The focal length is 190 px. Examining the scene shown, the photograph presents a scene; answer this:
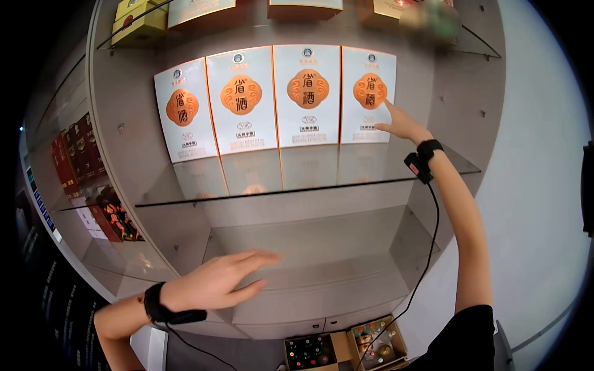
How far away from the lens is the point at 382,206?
896 millimetres

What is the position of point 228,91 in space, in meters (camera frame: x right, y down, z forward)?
(-0.202, -0.251, 0.412)

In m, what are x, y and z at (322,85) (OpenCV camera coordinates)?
(0.040, -0.269, 0.443)

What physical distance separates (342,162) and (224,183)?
14.80 inches

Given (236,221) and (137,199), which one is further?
(236,221)

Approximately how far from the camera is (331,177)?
614mm

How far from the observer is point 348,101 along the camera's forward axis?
1.573 feet

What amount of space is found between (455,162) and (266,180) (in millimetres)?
681

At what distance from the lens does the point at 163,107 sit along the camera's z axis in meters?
0.389

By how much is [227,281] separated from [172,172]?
48.3cm

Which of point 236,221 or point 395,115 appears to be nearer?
point 395,115

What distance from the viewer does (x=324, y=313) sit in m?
0.821

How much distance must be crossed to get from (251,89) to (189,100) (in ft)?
0.574

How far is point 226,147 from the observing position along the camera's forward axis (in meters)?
0.498

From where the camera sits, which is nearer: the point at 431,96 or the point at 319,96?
the point at 319,96

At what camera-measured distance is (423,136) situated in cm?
30.6

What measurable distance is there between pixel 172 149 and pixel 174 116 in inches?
4.22

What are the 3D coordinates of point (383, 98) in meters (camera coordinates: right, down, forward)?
(0.224, -0.268, 0.483)

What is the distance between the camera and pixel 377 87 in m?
0.464

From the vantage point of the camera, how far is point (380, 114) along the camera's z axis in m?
0.512

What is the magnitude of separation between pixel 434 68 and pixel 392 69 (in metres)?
0.328
